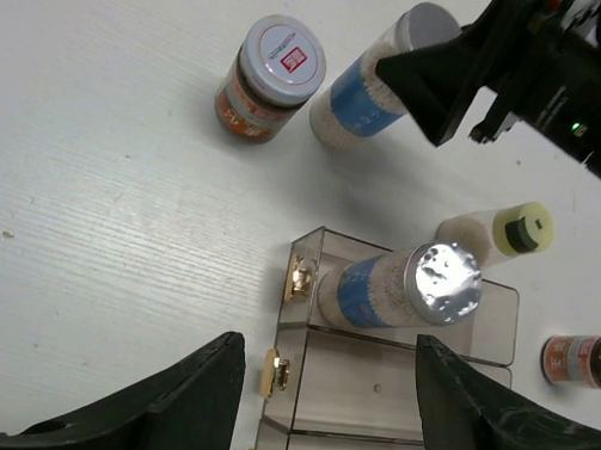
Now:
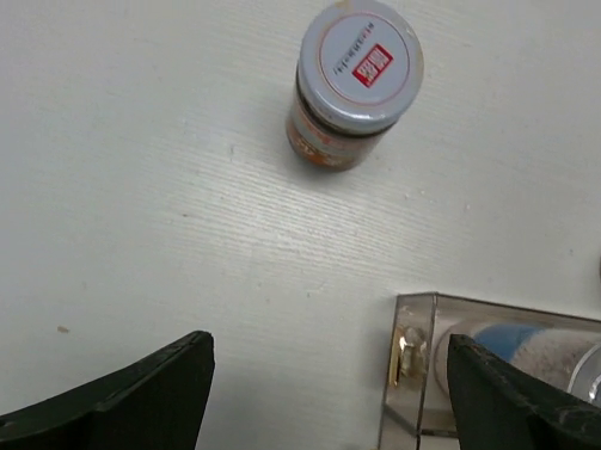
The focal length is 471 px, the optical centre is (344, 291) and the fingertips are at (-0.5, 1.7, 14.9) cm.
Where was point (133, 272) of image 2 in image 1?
[78, 195]
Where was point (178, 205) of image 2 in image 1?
[122, 148]
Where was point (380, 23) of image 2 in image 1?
[300, 34]
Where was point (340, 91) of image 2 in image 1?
[271, 71]
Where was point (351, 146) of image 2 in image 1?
[272, 116]
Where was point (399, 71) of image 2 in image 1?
[310, 67]
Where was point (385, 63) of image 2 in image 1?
[302, 60]
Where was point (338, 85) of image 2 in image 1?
[270, 67]
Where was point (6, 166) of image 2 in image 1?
out of view
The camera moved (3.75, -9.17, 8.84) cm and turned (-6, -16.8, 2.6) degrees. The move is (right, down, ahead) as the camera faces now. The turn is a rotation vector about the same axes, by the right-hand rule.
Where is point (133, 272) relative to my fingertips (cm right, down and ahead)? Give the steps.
Match in image 1: (78, 195)
Lens distortion: small
Without the rotation = (78, 195) rotated by (6, 16.8, -2.6) degrees = (230, 164)
Parallax in y = 164 - 272 = -108 px
Pixels from centre = 164 - 291 = -127 px
Depth = (focal length * move down - pixels from centre * move ahead) / parallax = (471 * (-9.17) - (-127) * 8.84) / (-108) = (-4319.07 - (-1122.68)) / (-108) = -3196.39 / (-108) = 29.6 cm
Right of the camera = (x - centre x) * depth / focal length = (133 - 344) * 29.6 / 471 = -13.3 cm
Down from the camera = (y - centre y) * depth / focal length = (272 - 291) * 29.6 / 471 = -1.2 cm
Offset = (right, down, depth) - fingertips = (-13.3, -1.2, 29.6) - (-0.5, 1.7, 14.9) = (-12.8, -2.9, 14.7) cm
If I closed now, would that point be between the fingertips? no
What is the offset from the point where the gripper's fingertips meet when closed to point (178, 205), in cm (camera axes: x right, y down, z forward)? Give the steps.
Match in image 1: (122, 148)
Lens distortion: small
Without the rotation = (122, 148) rotated by (6, 16.8, -2.6) degrees = (263, 114)
Parallax in y = 114 - 205 = -91 px
Pixels from centre = 114 - 291 = -177 px
Depth = (focal length * move down - pixels from centre * move ahead) / parallax = (471 * (-9.17) - (-177) * 8.84) / (-91) = (-4319.07 - (-1564.68)) / (-91) = -2754.39 / (-91) = 30.3 cm
Right of the camera = (x - centre x) * depth / focal length = (178 - 344) * 30.3 / 471 = -10.7 cm
Down from the camera = (y - centre y) * depth / focal length = (205 - 291) * 30.3 / 471 = -5.5 cm
Offset = (right, down, depth) - fingertips = (-10.7, -5.5, 30.3) - (-0.5, 1.7, 14.9) = (-10.2, -7.2, 15.4) cm
If I closed now, would that point be between the fingertips? no
